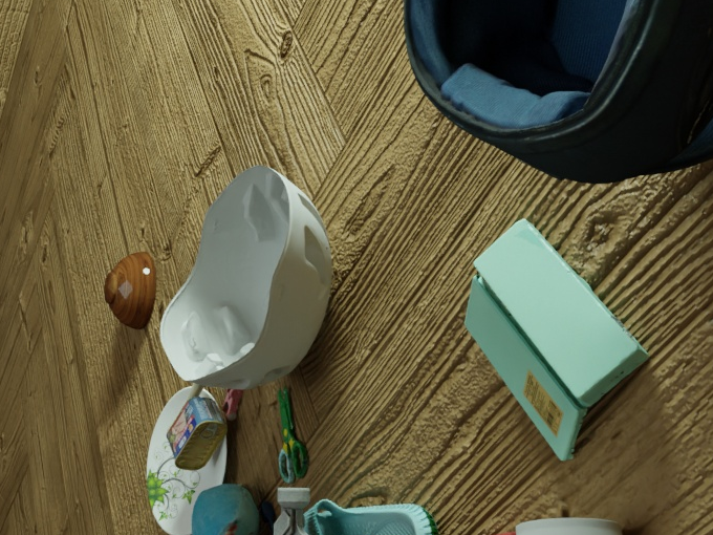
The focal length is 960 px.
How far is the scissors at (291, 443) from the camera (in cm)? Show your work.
Opposite edges: (287, 388), (288, 484)
Real size parallel to the image plane ≈ 12.7 cm
Size in the image = √((288 - 287)² + (484 - 388)²) = 96 px
Distance from the camera = focal length · real size / size in the image = 960 · 12.7 / 96 = 127.0 cm
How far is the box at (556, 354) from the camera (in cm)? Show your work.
Opposite edges: (475, 259), (599, 400)
Real size parallel to the image plane ≈ 16.6 cm
Size in the image = √((599 - 475)² + (400 - 259)²) = 188 px
Distance from the camera = focal length · real size / size in the image = 960 · 16.6 / 188 = 84.8 cm
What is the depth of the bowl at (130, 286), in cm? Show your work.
Opposite edges: (137, 252), (137, 330)
Real size parallel to the image plane ≈ 14.7 cm
Size in the image = 330 - 252 = 78 px
Distance from the camera = focal length · real size / size in the image = 960 · 14.7 / 78 = 180.9 cm
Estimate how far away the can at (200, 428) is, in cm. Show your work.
Opposite edges: (217, 402), (175, 465)
Real size parallel to the image plane ≈ 11.1 cm
Size in the image = √((217 - 175)² + (465 - 402)²) = 76 px
Distance from the camera = focal length · real size / size in the image = 960 · 11.1 / 76 = 140.2 cm
